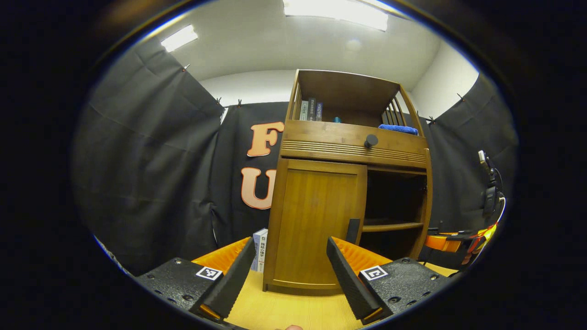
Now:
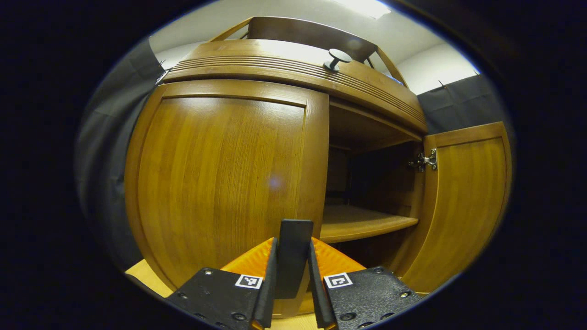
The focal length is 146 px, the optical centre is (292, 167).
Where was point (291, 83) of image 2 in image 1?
[349, 162]
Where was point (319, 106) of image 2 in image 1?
[362, 174]
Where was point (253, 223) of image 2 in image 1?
[336, 224]
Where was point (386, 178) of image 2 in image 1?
[408, 199]
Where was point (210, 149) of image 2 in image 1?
[320, 196]
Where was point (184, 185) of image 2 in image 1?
[308, 210]
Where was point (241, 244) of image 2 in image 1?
[330, 233]
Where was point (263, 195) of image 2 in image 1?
[341, 213]
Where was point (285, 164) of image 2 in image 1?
[349, 200]
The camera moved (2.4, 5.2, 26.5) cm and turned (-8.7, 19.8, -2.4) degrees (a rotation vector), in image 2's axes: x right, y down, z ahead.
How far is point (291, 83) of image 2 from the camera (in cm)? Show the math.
Match in image 1: (349, 162)
Lens distortion: too large to triangulate
Depth ≈ 17.2 cm
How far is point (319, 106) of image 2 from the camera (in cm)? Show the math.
Match in image 1: (362, 174)
Lens distortion: too large to triangulate
Depth ≈ 17.6 cm
